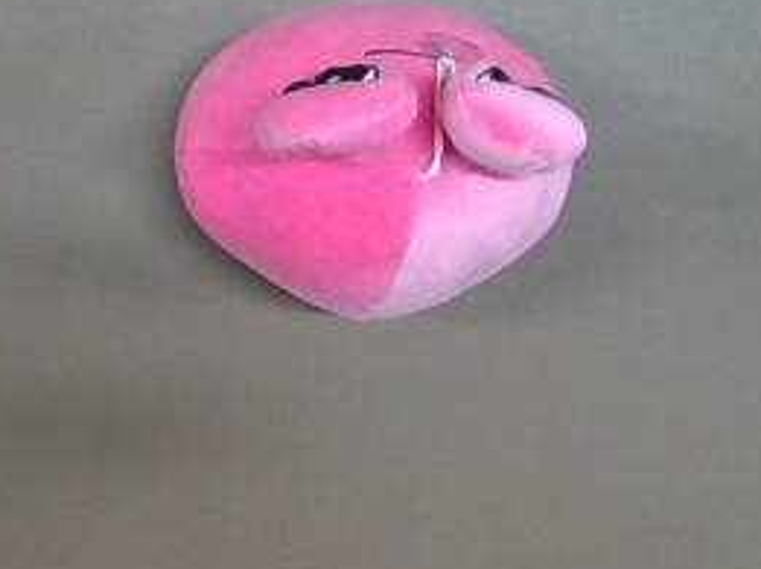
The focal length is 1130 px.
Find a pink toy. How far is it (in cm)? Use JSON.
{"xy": [377, 156], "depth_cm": 46.2}
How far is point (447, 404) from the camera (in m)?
0.640
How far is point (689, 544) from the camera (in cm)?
64.8
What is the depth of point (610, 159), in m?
0.613
